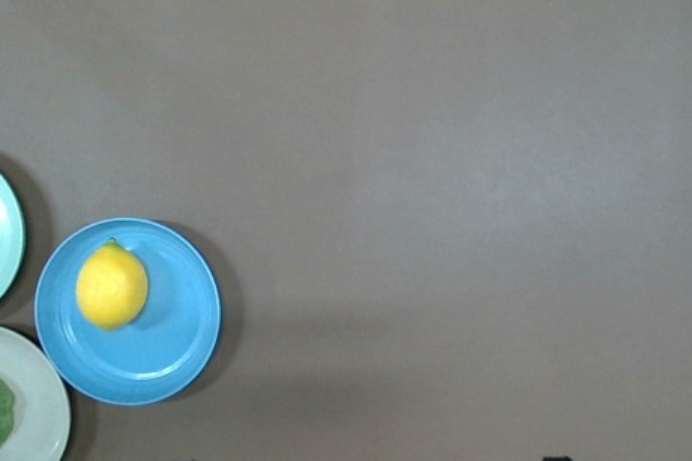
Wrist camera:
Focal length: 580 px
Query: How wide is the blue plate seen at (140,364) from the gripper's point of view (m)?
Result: I'd estimate 0.196 m.
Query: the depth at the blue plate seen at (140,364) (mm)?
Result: Looks like 624 mm.
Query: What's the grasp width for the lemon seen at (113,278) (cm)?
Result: Maybe 7.3 cm.
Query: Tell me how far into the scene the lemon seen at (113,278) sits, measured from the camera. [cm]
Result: The camera is 57.2 cm from the lemon seen at (113,278).
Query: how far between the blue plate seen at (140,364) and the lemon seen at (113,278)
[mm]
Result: Straight line: 108 mm.
